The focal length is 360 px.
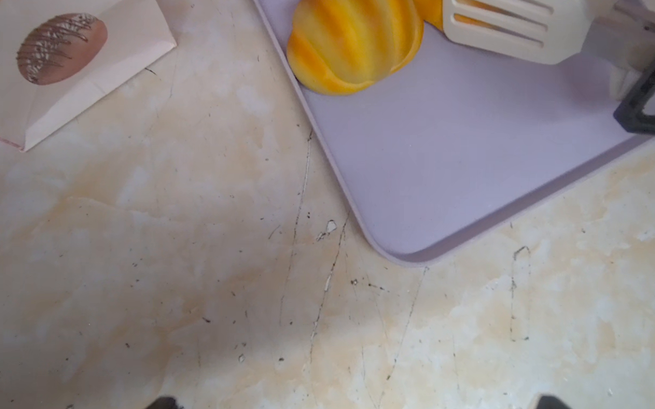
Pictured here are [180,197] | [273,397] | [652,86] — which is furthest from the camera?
[180,197]

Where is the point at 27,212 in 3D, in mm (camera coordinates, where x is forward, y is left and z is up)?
(225, 172, -5)

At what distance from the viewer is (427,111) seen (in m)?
0.246

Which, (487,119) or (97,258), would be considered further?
(487,119)

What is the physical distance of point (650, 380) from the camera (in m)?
0.216

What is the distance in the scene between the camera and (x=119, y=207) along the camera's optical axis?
228 millimetres

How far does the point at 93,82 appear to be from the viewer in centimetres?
22.7

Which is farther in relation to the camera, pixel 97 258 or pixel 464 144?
pixel 464 144

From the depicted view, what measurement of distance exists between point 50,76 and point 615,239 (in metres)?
0.354

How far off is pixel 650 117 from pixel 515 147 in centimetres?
7.4

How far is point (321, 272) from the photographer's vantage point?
8.79 inches

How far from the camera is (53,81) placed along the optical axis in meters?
0.208

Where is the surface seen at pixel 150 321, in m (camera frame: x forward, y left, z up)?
(0.214, 0.099, -0.062)

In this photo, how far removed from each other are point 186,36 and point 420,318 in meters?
0.230

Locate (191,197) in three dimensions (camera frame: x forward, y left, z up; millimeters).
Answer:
(230, 82, 4)

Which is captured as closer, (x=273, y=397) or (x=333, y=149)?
(x=273, y=397)

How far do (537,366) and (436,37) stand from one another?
0.217 m

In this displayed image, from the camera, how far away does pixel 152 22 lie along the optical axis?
0.223 meters

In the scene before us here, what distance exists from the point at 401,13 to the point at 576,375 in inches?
9.28

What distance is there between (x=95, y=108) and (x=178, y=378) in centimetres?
16.1

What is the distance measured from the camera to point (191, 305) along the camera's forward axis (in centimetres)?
21.7

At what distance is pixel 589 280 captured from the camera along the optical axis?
0.749 feet

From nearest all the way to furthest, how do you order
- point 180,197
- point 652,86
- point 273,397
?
point 652,86 < point 273,397 < point 180,197
